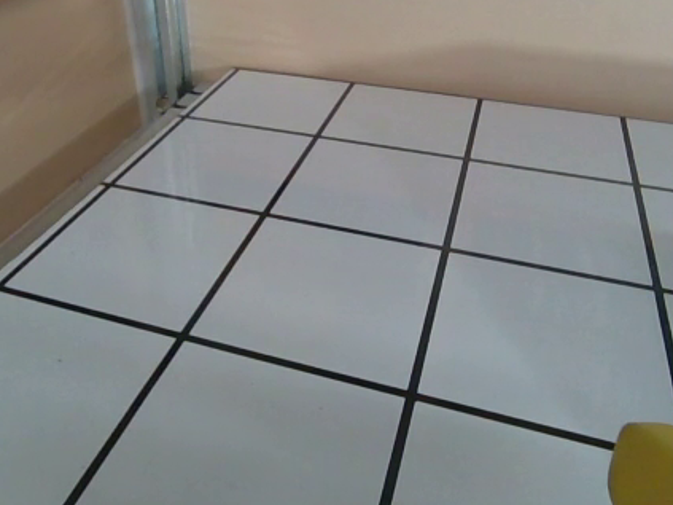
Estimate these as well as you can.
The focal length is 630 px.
**How far from the camera would you say the spot at pixel (336, 400) is, in mm? Roughly is fine. Digits only.**
247

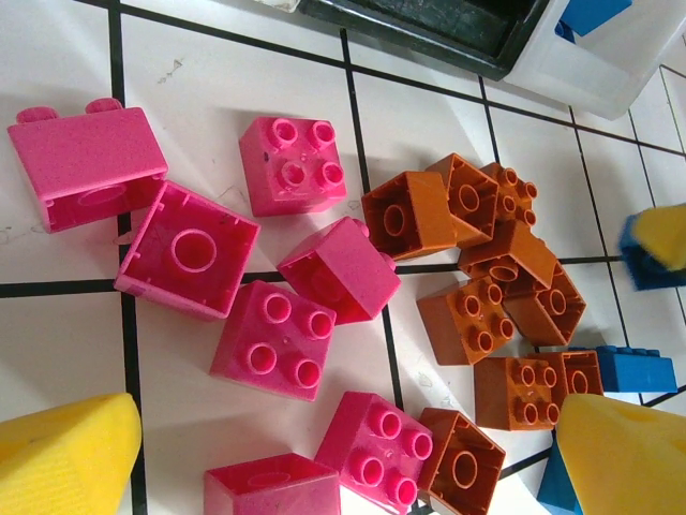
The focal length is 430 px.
**How far from the camera would you say the spot at pixel (411, 163) is, in mm? Roughly is fine. Digits only.**
211

